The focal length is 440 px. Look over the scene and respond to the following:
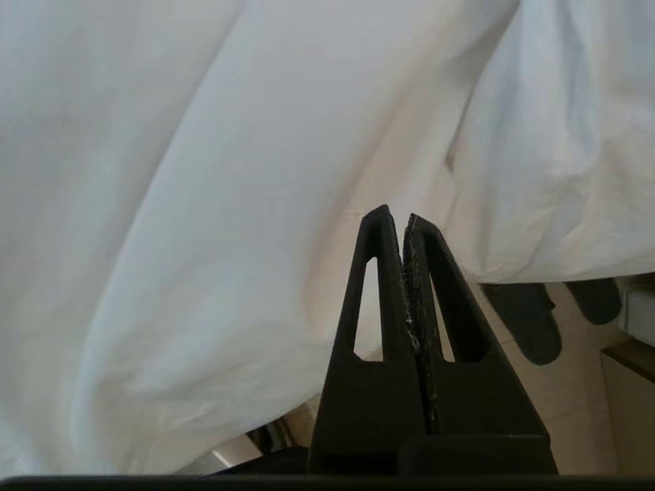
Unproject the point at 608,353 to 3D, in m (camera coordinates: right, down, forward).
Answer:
(0.600, 0.231, 0.885)

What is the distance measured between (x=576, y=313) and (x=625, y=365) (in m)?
0.14

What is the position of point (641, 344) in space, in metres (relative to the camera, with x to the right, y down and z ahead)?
(0.663, 0.210, 0.868)

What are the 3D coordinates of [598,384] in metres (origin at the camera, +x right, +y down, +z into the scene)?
(0.602, 0.310, 0.921)

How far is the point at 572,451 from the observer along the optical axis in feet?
3.13

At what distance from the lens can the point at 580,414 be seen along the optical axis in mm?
933

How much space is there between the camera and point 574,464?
96.1 centimetres

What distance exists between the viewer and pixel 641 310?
830mm

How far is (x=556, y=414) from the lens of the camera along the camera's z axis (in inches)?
36.55

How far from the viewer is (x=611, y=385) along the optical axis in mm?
892

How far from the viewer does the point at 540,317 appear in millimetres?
844

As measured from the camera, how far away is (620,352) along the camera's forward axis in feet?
2.86

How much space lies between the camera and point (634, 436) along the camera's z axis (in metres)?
0.86
